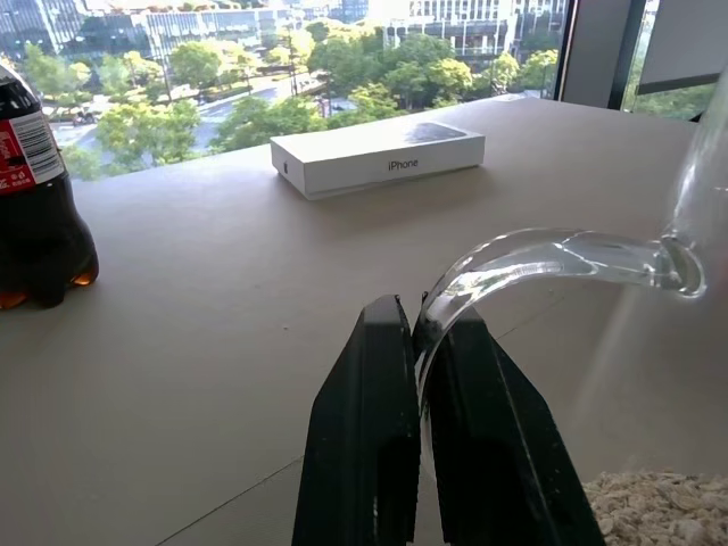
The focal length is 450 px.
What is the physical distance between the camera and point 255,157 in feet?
1.489

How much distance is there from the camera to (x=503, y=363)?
0.073m

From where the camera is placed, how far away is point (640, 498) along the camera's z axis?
0.123m

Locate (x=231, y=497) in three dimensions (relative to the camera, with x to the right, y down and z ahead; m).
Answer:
(-0.041, 0.067, 0.133)

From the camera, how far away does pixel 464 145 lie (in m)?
0.407

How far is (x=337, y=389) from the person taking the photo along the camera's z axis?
7.0cm

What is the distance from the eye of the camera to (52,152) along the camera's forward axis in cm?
21.0

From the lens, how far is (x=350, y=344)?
7.8cm

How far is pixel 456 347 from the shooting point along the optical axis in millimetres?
73

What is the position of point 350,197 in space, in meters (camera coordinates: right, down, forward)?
(-0.014, -0.060, 0.346)

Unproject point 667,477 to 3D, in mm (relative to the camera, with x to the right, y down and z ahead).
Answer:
(87, 59, 130)

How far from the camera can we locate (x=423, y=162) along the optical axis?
39.2cm
